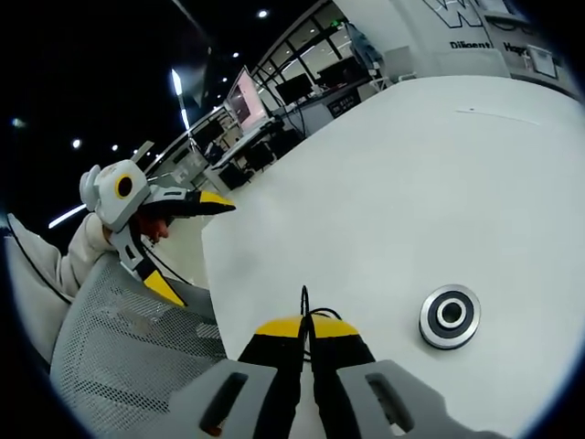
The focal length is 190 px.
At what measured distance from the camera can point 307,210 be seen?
279mm

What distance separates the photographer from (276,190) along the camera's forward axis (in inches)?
15.80

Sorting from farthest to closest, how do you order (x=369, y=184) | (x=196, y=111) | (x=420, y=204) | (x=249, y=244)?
1. (x=196, y=111)
2. (x=249, y=244)
3. (x=369, y=184)
4. (x=420, y=204)

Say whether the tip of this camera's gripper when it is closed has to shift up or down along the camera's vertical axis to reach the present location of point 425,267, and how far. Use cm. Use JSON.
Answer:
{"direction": "up", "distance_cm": 2.8}

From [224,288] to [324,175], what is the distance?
0.250 m

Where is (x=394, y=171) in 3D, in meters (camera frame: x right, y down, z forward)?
(0.127, -0.073, 0.236)

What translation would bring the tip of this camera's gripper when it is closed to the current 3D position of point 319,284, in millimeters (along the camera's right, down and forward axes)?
(13, -5, 51)

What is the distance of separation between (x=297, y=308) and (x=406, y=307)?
97 mm

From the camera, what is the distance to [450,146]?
204 millimetres

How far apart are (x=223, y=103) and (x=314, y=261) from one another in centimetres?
607.7

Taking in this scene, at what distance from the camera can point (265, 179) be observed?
504 mm

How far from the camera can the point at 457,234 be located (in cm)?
12.7

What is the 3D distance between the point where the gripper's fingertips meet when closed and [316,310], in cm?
3.4

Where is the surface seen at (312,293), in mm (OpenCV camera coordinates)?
(10, 64, 174)

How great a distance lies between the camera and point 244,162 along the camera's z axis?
3989 mm

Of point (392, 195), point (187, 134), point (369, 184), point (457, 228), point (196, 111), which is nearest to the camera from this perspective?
point (457, 228)

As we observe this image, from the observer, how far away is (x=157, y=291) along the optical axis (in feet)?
0.456

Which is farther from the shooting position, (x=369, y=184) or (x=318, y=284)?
(x=369, y=184)

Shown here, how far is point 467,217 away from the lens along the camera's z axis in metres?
0.129

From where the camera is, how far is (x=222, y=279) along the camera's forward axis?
0.272 meters

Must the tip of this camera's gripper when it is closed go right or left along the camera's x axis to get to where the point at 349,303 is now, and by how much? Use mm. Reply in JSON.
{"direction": "right", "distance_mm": 35}

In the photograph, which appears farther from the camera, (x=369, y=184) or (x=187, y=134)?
(x=187, y=134)

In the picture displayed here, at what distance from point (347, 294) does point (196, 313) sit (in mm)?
216

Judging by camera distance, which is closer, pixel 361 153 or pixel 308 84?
pixel 361 153

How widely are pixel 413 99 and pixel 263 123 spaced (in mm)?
523

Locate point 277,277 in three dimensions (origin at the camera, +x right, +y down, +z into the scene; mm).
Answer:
(-28, 60, 213)

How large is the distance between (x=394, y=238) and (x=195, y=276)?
7.882 feet
